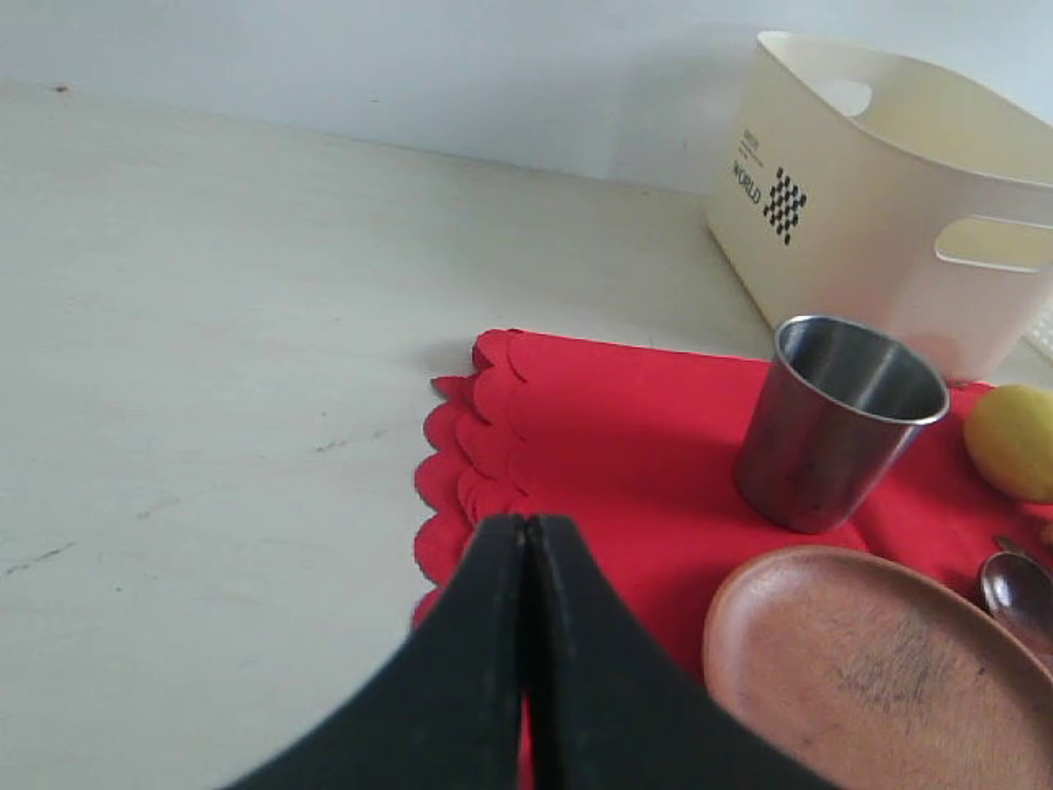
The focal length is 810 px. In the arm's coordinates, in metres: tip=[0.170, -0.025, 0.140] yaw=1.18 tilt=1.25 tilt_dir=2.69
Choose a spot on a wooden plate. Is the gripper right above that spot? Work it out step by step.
Wooden plate: at (876, 675)
Going straight down, the gripper lands: below the picture
Error right in the picture ≈ 0.164 m
Error up in the picture ≈ 0.090 m
Picture right, in the arm's axes = (cos(yaw), sin(yaw)) = (cos(1.18), sin(1.18)) = (0.381, 0.925)
Picture up, in the arm's axes = (-sin(yaw), cos(yaw)) = (-0.925, 0.381)
Move = error right · picture right + error up · picture up = 0.164 · (0.381, 0.925) + 0.090 · (-0.925, 0.381) = (-0.021, 0.186) m
New position = tip + move = (0.170, -0.025) + (-0.021, 0.186) = (0.149, 0.161) m
Length of the move = √((-0.021)² + 0.186²) = 0.187 m
Lined up (within 0.02 m)? 0.187 ≥ 0.02, so no
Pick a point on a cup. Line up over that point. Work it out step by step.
Cup: at (820, 436)
Going straight down, the gripper lands: below the picture
Error right in the picture ≈ 0.145 m
Error up in the picture ≈ 0.168 m
Picture right, in the arm's axes = (cos(yaw), sin(yaw)) = (cos(1.18), sin(1.18)) = (0.381, 0.925)
Picture up, in the arm's axes = (-sin(yaw), cos(yaw)) = (-0.925, 0.381)
Move = error right · picture right + error up · picture up = 0.145 · (0.381, 0.925) + 0.168 · (-0.925, 0.381) = (-0.100, 0.198) m
New position = tip + move = (0.170, -0.025) + (-0.100, 0.198) = (0.070, 0.173) m
Length of the move = √((-0.100)² + 0.198²) = 0.222 m
Lined up before moving (within 0.02 m)? 0.222 ≥ 0.02, so no
